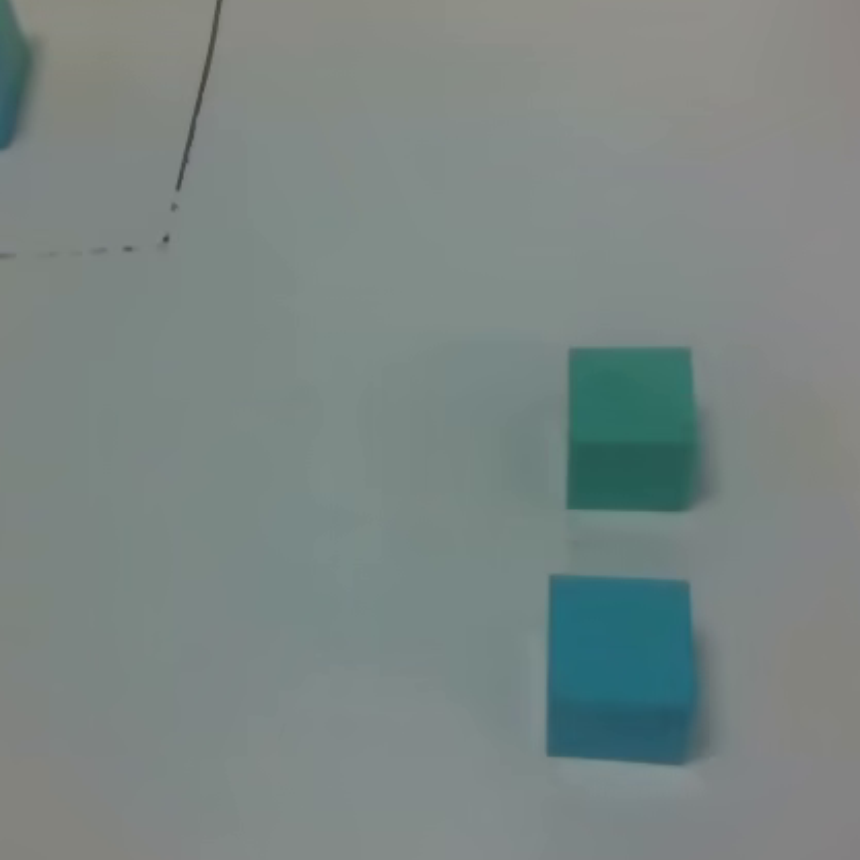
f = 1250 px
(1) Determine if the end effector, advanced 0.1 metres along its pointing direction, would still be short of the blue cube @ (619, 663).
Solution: Yep
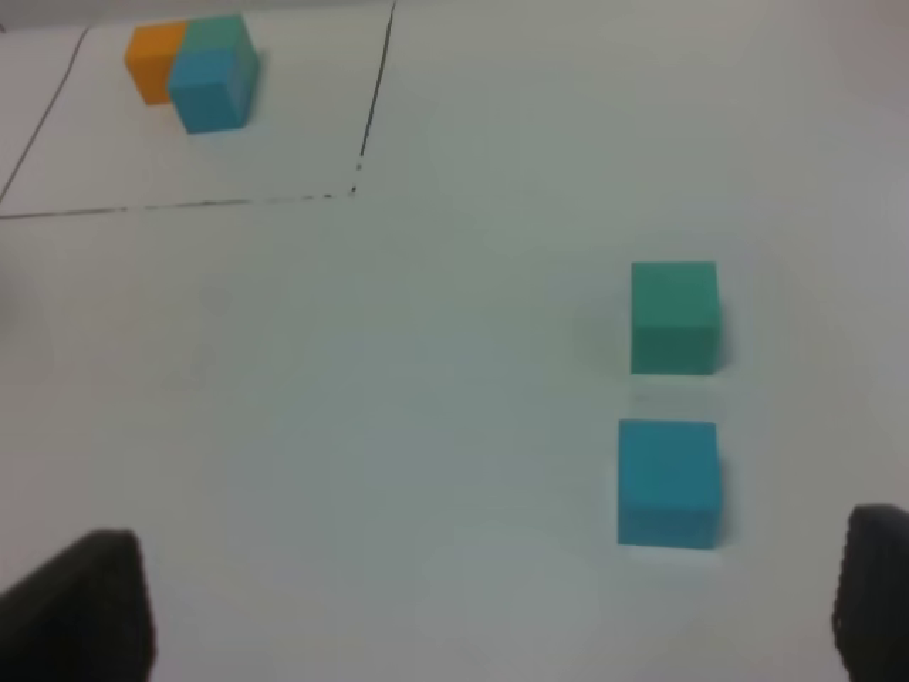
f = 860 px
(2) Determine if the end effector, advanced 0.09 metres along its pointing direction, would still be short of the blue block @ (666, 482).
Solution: Yep
